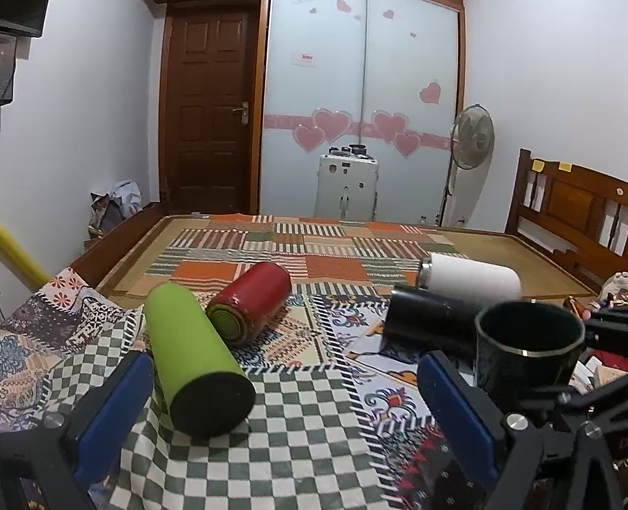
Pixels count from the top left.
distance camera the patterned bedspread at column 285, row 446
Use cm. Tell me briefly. 20.6 cm.
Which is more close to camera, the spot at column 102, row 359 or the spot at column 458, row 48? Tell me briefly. The spot at column 102, row 359 is the nearer one.
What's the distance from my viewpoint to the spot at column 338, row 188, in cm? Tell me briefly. 191.3 cm from the camera.
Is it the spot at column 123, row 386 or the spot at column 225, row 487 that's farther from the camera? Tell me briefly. The spot at column 225, row 487 is the farther one.
